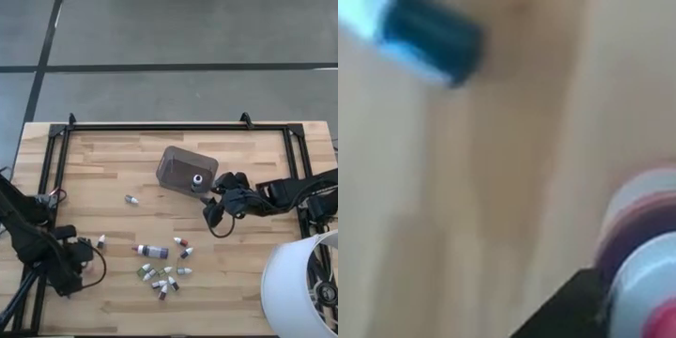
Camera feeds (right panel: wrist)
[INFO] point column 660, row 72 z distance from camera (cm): 18.3
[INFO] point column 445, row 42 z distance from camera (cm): 17.7
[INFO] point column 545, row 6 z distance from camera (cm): 18.7
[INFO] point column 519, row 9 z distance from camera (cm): 18.8
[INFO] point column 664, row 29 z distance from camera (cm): 18.1
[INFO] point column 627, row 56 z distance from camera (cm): 18.4
